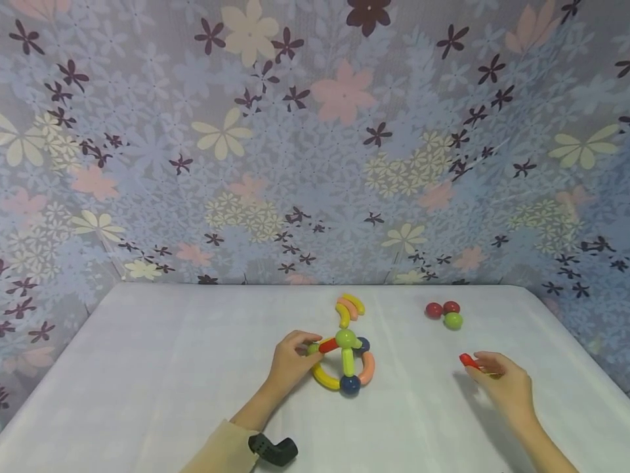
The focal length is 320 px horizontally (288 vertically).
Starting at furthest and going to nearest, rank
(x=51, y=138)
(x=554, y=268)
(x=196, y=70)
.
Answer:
(x=554, y=268) → (x=51, y=138) → (x=196, y=70)

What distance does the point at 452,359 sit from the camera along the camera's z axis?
0.597m

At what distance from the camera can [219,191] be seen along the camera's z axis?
57.2cm

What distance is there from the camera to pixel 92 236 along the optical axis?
2.150ft

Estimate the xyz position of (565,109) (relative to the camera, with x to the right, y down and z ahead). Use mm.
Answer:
(428, -240, 545)

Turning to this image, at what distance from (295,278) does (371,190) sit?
32.1 cm

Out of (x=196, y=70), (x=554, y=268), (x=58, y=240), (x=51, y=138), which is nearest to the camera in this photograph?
(x=196, y=70)

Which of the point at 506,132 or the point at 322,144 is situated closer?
the point at 322,144

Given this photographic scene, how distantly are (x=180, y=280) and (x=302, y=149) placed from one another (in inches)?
19.30

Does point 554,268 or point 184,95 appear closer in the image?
point 184,95

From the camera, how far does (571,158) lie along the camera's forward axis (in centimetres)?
58.2

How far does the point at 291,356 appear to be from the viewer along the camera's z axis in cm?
52.6

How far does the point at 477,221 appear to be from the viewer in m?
0.677

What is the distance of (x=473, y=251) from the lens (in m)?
0.734

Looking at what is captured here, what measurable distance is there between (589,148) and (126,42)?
74.4 cm

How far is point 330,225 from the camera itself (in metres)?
0.636

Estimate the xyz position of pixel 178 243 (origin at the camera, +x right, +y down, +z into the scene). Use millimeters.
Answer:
(-292, 17, 674)

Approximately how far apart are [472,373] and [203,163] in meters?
0.583

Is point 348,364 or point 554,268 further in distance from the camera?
point 554,268

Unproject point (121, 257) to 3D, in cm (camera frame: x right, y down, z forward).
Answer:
(-43.7, 5.4, 71.0)

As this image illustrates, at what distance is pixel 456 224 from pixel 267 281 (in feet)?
1.479

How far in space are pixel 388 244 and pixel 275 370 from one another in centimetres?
35.5

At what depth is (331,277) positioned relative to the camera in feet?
2.497
